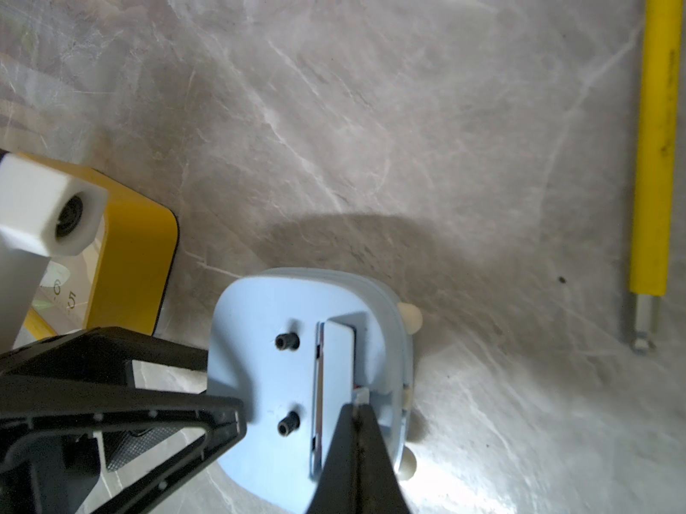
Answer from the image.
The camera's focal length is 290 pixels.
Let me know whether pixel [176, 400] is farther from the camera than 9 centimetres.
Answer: yes
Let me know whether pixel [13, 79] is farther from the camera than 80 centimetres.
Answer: no
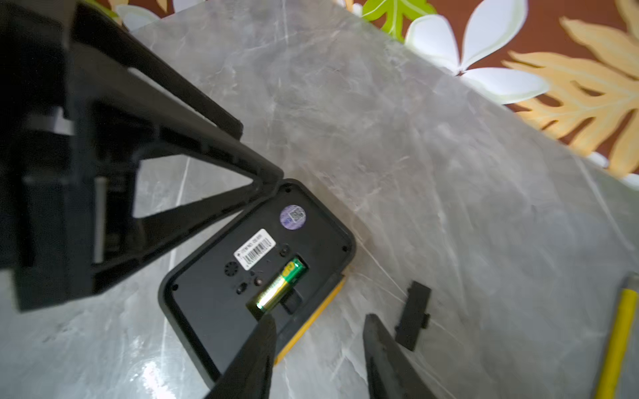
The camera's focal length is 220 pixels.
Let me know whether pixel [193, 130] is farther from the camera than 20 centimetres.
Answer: no
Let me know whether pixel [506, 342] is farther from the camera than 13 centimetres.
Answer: yes
